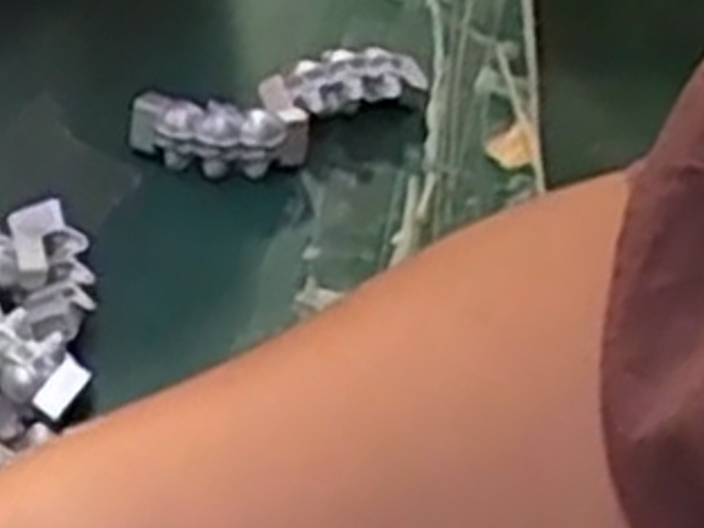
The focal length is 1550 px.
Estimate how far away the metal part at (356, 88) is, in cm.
45.0
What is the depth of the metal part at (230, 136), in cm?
43.3
